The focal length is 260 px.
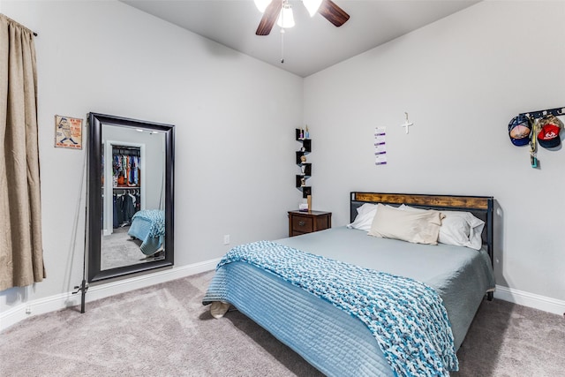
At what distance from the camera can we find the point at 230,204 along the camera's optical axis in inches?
135

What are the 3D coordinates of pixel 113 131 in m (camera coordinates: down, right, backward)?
(-0.54, -1.62, -2.47)

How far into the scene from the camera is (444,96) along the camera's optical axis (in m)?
2.80

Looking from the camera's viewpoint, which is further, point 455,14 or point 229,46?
point 229,46

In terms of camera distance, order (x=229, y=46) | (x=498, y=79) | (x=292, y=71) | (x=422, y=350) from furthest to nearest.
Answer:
(x=292, y=71), (x=229, y=46), (x=498, y=79), (x=422, y=350)

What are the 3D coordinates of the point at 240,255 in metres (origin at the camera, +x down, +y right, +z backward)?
(0.53, -0.33, -2.02)

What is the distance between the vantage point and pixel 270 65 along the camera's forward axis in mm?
3865

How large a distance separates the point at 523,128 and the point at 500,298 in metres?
1.61

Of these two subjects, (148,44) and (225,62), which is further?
(225,62)

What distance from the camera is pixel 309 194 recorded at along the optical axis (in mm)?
4301

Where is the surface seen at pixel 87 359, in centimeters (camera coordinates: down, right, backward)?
(108, -123, -162)

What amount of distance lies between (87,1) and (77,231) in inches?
82.8

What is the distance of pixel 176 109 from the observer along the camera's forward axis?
9.65 feet

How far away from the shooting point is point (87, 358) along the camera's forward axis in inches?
64.5

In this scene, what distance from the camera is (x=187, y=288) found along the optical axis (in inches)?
107

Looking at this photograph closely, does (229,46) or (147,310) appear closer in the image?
(147,310)

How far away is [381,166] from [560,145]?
1575 mm

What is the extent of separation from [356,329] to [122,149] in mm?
2539

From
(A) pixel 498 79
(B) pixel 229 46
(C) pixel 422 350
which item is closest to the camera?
(C) pixel 422 350

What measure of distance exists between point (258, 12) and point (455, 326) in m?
3.12

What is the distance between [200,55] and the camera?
312 centimetres

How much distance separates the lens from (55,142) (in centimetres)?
222

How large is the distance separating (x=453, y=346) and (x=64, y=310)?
9.60ft
